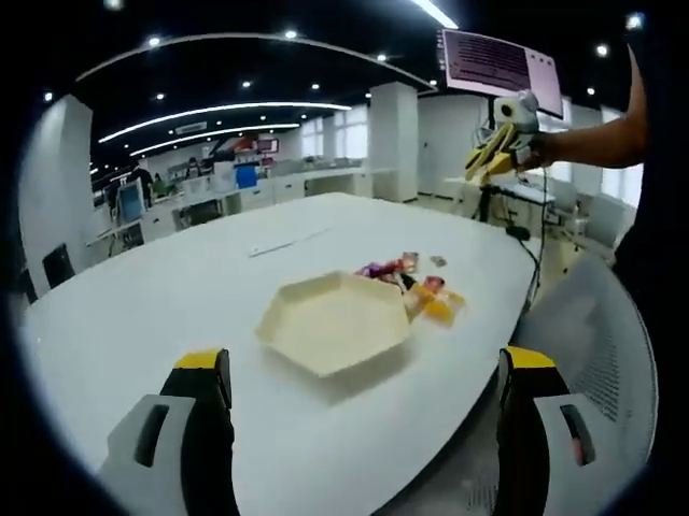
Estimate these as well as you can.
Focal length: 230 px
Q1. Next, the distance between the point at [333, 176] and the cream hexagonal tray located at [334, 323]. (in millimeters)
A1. 3322mm.

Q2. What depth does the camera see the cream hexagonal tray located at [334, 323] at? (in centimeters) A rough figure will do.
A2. 33cm.

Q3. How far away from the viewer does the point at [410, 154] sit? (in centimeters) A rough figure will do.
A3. 428cm.

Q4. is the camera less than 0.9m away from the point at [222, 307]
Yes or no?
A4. Yes.

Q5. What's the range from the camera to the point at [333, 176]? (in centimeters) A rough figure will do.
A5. 335cm.

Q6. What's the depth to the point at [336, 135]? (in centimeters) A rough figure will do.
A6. 551cm.

